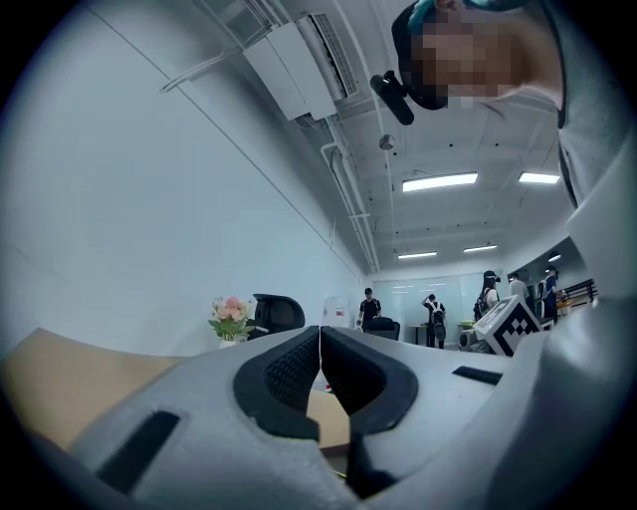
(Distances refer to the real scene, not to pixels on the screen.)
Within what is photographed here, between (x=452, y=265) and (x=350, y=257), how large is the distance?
3.96 m

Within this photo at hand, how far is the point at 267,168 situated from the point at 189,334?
4.551ft

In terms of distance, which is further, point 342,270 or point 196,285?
point 342,270

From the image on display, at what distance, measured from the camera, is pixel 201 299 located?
67.3cm

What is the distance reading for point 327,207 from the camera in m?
2.62

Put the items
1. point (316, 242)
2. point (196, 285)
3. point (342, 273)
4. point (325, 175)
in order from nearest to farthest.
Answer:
point (196, 285) → point (316, 242) → point (325, 175) → point (342, 273)

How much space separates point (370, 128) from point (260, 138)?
1.78m

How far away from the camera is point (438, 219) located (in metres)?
3.75

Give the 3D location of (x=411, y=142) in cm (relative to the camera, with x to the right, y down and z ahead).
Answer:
(157.0, -186.5, 195.0)

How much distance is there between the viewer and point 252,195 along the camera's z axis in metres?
1.08

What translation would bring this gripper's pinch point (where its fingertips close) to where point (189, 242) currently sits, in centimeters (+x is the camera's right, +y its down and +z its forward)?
(-68.6, -11.0, 53.6)

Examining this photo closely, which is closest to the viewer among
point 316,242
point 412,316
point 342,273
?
point 316,242

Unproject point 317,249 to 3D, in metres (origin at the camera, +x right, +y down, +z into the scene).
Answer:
(-0.020, -0.051, 2.038)

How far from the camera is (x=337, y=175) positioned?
6.031 feet

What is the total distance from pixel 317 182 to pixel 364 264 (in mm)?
3774

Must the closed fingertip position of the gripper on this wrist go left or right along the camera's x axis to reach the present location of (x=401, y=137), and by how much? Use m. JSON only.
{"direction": "right", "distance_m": 1.355}

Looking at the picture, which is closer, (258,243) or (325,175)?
(258,243)

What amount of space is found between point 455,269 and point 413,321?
7.729 ft

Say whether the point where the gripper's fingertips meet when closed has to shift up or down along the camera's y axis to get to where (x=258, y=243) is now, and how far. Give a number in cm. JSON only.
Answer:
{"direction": "up", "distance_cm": 12.9}

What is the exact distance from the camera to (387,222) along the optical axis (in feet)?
13.85

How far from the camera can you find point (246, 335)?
1.498 feet

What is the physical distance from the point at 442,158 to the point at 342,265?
288.7 centimetres

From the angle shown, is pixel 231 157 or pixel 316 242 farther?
pixel 316 242

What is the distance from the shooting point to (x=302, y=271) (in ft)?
5.43

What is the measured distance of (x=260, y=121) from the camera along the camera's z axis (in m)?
1.15

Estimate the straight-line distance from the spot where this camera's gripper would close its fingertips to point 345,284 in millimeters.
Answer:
3095

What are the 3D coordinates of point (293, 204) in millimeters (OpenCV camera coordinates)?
(-280, -538, 1599)
